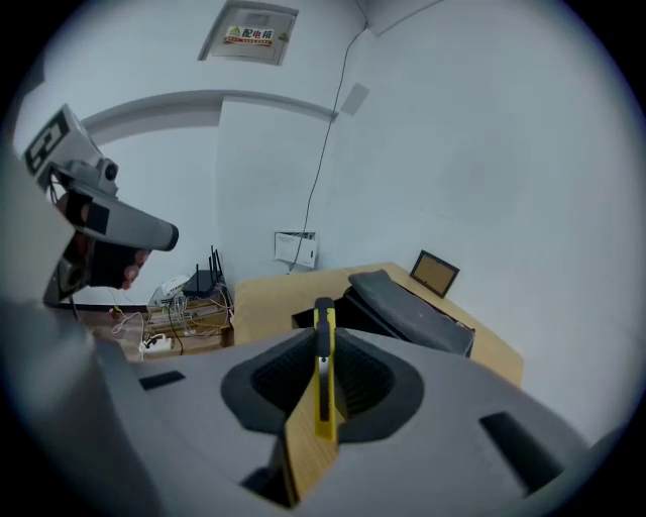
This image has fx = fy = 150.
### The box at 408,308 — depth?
around 25.2 cm

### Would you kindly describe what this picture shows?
A wide-angle view from a gripper shows it holding a yellow and black object in a white-walled room, with a tan surface, some cables and another device held by a hand on the left.

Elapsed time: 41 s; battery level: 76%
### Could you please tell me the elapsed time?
41 s

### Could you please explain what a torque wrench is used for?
It is used to tighten bolts or nuts to a specific torque.

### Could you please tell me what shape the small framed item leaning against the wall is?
It is rectangular.

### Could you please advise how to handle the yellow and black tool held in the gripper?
Grip it firmly and move it slowly.

